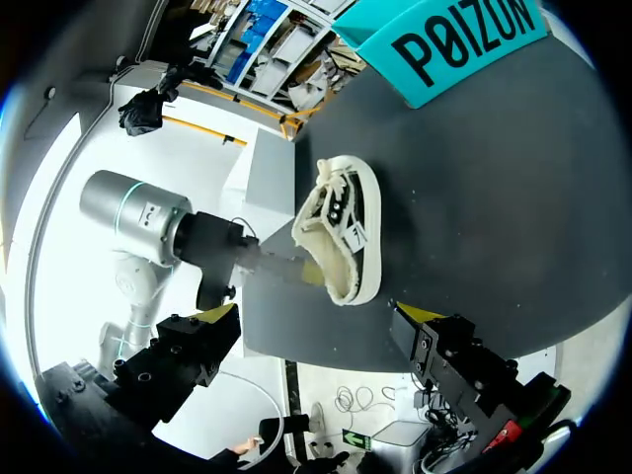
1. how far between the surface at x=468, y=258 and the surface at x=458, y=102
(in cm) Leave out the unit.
24.1
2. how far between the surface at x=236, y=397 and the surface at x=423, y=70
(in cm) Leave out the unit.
197.4
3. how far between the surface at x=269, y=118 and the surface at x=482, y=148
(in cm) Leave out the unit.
244.4
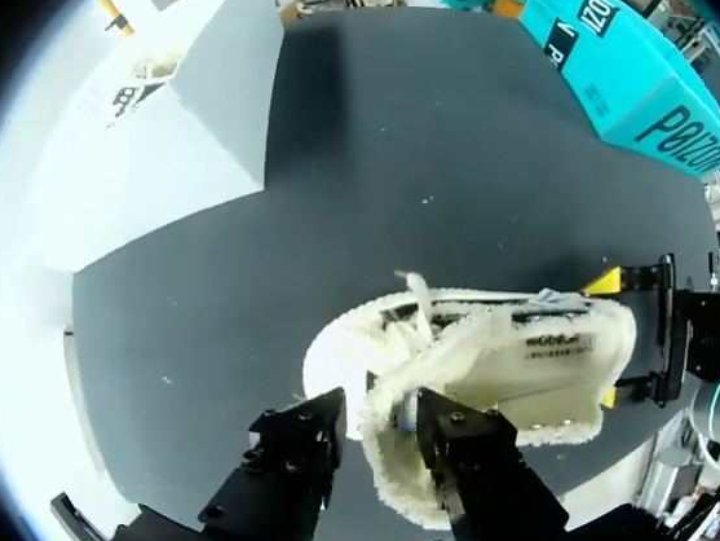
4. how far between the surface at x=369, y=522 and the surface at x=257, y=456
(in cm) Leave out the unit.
20.8
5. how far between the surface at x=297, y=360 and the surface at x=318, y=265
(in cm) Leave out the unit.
7.5
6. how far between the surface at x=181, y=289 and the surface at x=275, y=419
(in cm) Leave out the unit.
19.6
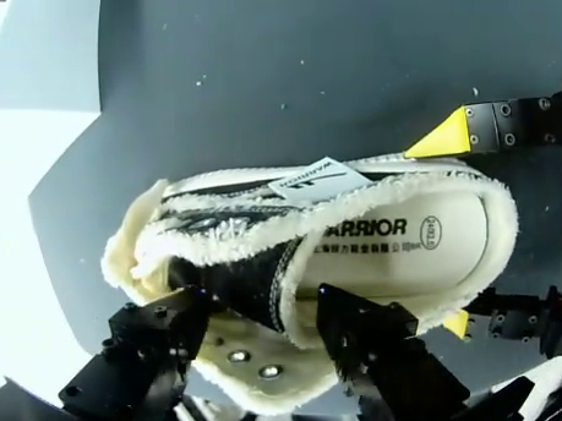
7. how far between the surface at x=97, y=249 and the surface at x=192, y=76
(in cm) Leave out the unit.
24.1
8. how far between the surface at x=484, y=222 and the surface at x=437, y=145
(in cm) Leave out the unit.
4.8
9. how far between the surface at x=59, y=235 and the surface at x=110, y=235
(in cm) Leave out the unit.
18.2
